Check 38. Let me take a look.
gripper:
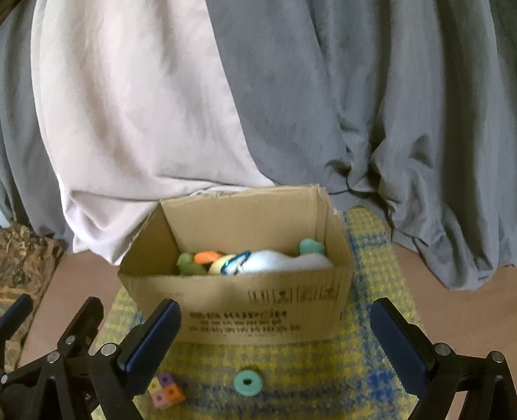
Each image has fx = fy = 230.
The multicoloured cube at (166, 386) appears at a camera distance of 8.2 inches.
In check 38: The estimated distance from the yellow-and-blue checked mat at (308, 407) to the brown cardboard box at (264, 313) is 5.3 inches.
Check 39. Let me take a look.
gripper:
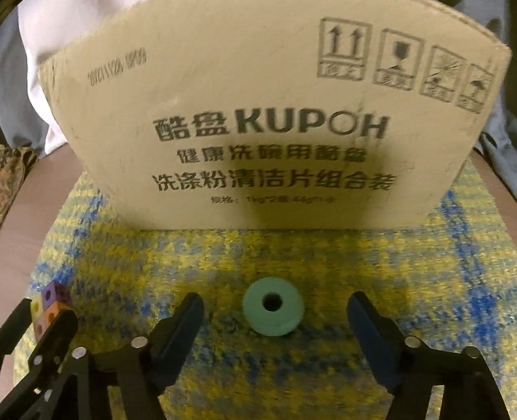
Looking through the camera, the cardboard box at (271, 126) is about 3.7 inches away.
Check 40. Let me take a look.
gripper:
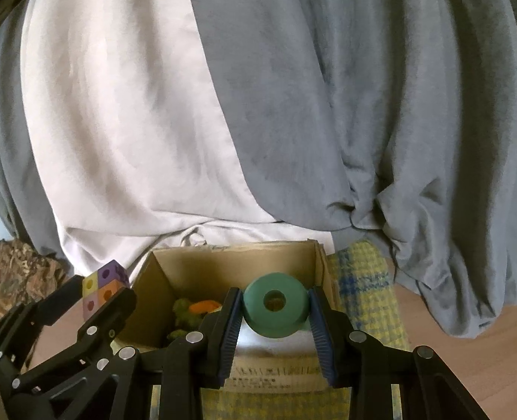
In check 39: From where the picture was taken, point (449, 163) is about 3.7 inches away.
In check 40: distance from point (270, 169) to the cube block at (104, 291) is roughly 12.3 inches
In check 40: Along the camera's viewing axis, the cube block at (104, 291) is 5.2 inches out.
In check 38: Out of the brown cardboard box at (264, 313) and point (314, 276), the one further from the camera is the brown cardboard box at (264, 313).
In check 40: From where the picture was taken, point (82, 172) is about 11.9 inches away.
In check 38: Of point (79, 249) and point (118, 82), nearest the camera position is point (118, 82).
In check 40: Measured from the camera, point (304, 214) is 16.4 inches away.
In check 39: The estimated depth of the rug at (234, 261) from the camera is 6.0 inches.
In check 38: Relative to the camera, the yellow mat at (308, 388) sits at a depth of 8.2 inches.
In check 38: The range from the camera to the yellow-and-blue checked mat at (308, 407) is 7.4 inches.
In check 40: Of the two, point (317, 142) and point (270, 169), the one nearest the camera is point (317, 142).
